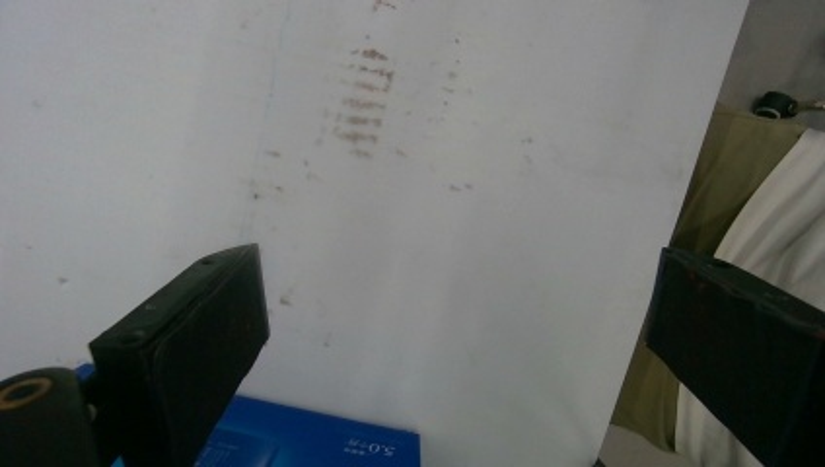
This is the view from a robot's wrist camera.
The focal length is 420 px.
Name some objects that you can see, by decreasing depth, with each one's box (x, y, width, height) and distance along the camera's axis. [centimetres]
1. olive green cloth: [611, 105, 195, 346]; 40.5 cm
2. white cloth: [675, 130, 150, 337]; 37.3 cm

